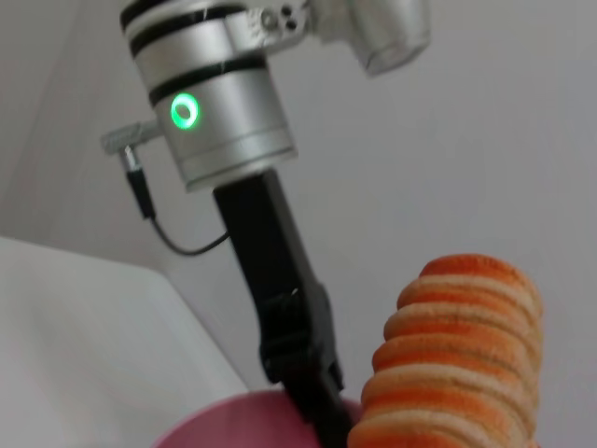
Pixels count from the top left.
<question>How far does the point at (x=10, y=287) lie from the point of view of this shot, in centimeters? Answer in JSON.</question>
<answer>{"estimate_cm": 56.8}</answer>
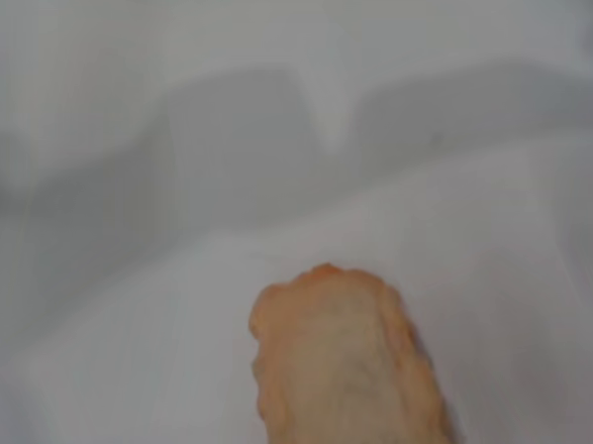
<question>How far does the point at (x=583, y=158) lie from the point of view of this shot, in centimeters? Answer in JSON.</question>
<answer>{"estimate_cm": 32.5}</answer>
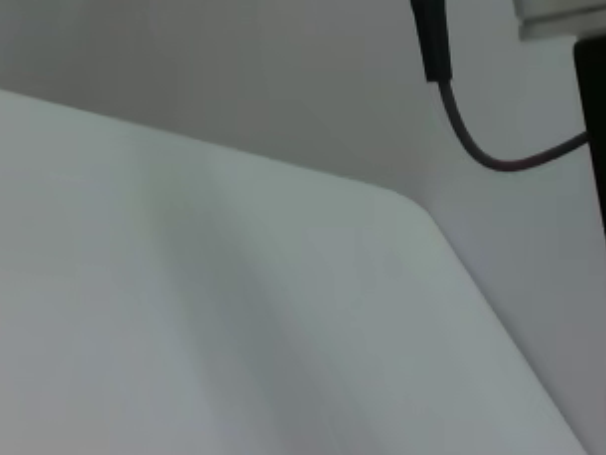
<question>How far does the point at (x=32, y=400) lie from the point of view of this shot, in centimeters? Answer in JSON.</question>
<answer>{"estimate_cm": 49.1}</answer>
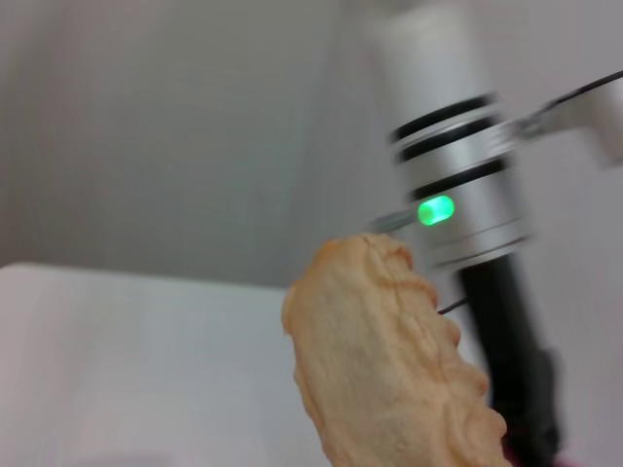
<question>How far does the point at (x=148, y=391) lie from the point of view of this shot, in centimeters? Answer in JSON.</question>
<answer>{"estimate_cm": 57.0}</answer>
